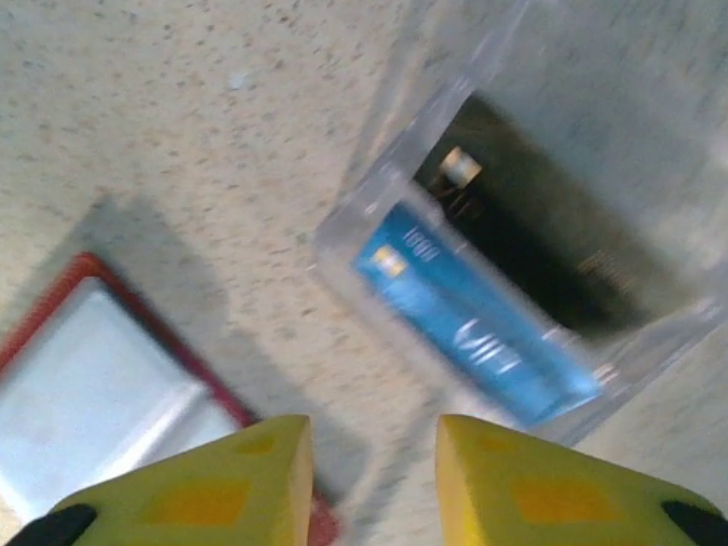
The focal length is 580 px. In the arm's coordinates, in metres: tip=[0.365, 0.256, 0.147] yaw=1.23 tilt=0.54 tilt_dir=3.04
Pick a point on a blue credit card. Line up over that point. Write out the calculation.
Blue credit card: pixel (481, 320)
Going straight down, the gripper lands at: (420, 339)
Error right in the image ≈ 0.022 m
Error up in the image ≈ 0.012 m
Image right, in the arm's axes = (cos(yaw), sin(yaw)) = (cos(1.23), sin(1.23)) = (0.334, 0.942)
Image up, in the arm's axes = (-sin(yaw), cos(yaw)) = (-0.942, 0.334)
Move = error right × image right + error up × image up = 0.022 × (0.334, 0.942) + 0.012 × (-0.942, 0.334) = (-0.004, 0.025) m
New position = tip + move = (0.365, 0.256) + (-0.004, 0.025) = (0.361, 0.281) m
Length of the move = √((-0.004)² + 0.025²) = 0.025 m
Lined up before moving (within 0.02 m)? 0.025 ≥ 0.02, so no
